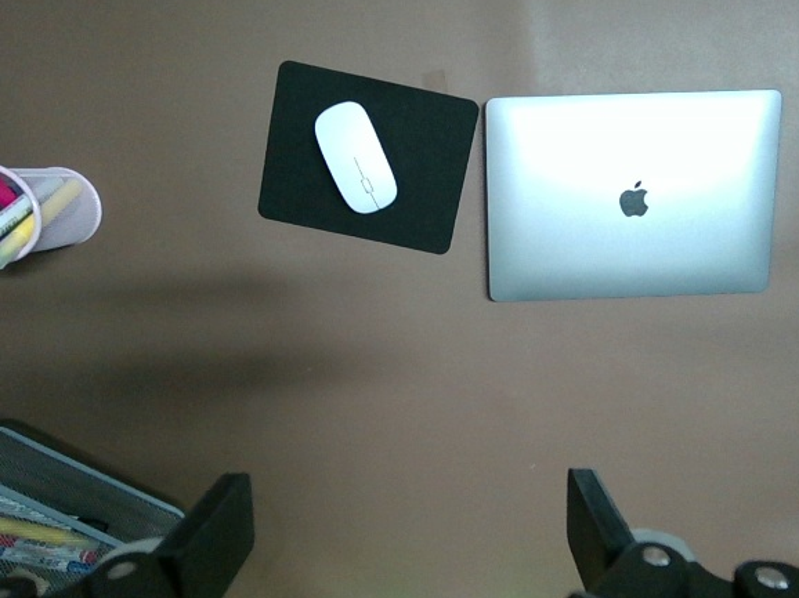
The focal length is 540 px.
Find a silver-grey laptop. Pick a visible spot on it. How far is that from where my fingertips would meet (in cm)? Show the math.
Where the fingertips would meet: at (413, 483), depth: about 16.4 cm
Silver-grey laptop: at (625, 195), depth: about 55.5 cm
Forward = object depth - fingertip depth = 55.5 - 16.4 = 39.1 cm
Right of the fingertips: about 19.6 cm
Down from the fingertips: about -15.1 cm
Straight-line distance = sqrt(forward^2 + right^2 + down^2) = sqrt(39.1^2 + 19.6^2 + (-15.1)^2) = 46.3 cm
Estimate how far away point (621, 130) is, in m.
0.543
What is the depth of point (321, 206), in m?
0.562
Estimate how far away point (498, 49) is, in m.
0.534
